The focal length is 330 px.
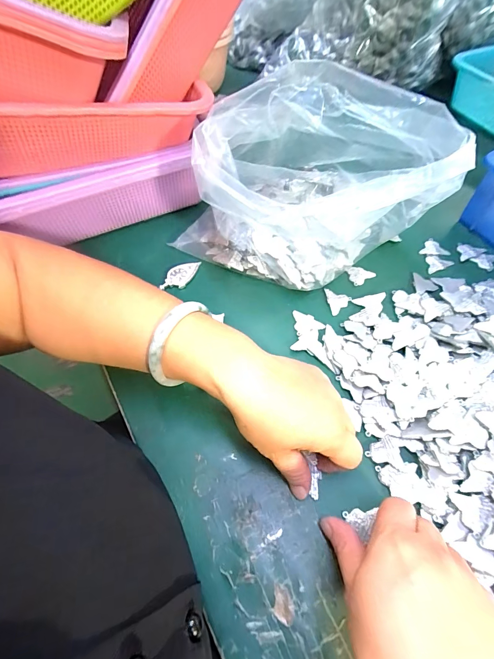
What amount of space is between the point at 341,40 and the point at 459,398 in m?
0.60

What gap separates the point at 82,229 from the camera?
0.39 metres

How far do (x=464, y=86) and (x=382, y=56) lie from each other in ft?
0.52

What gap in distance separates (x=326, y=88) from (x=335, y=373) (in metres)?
0.26

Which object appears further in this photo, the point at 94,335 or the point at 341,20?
the point at 341,20

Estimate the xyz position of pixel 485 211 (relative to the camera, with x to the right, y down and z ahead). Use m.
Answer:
(0.289, -0.143, 0.396)

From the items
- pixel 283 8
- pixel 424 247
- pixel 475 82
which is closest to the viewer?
pixel 424 247

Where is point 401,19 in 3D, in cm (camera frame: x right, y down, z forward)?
(23.2, -46.5, 49.1)

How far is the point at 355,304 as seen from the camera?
359mm

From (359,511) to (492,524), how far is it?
0.294 ft

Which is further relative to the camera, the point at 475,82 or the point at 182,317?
the point at 475,82

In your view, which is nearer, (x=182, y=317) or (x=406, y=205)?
(x=182, y=317)

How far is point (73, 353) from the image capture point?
10.24 inches

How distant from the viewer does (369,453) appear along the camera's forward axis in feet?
0.90

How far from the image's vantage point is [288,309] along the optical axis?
1.166ft

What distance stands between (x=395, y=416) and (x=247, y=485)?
139mm

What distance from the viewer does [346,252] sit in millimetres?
389

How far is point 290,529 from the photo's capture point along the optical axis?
24.6cm

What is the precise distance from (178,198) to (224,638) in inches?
16.60

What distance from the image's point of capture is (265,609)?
8.72 inches

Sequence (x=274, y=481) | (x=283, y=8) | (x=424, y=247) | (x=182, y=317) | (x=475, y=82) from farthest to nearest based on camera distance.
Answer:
(x=283, y=8) → (x=475, y=82) → (x=424, y=247) → (x=274, y=481) → (x=182, y=317)

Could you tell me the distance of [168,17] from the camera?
29.2 centimetres

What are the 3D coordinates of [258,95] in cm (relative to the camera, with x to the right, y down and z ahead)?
(1.0, -20.5, 28.6)
